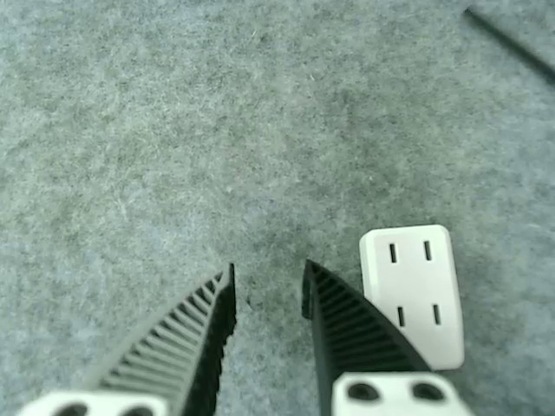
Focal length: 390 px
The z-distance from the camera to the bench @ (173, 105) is 18 centimetres.
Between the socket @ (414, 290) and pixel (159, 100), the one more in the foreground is the socket @ (414, 290).
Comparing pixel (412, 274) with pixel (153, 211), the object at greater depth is pixel (153, 211).
